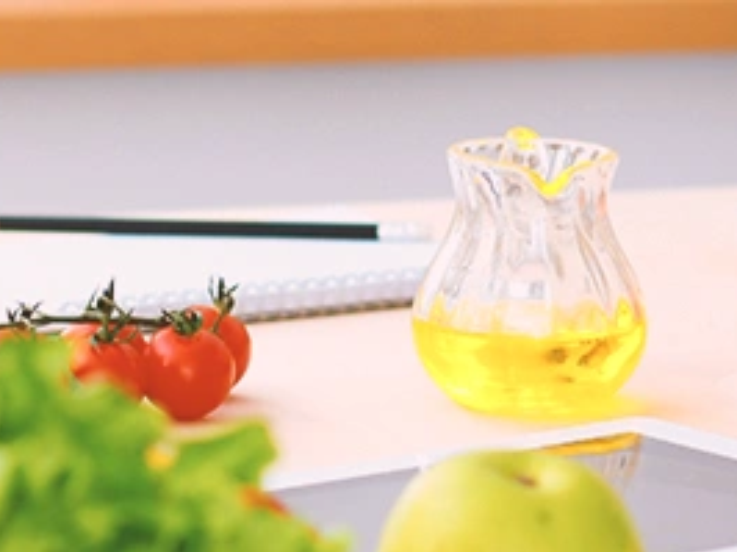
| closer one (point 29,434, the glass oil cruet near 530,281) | Point 29,434 |
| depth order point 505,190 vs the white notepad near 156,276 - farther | The white notepad near 156,276 |
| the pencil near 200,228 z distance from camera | 157 centimetres |
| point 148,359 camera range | 126 centimetres |
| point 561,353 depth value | 126 centimetres |
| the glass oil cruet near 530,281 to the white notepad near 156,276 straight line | 28 centimetres |
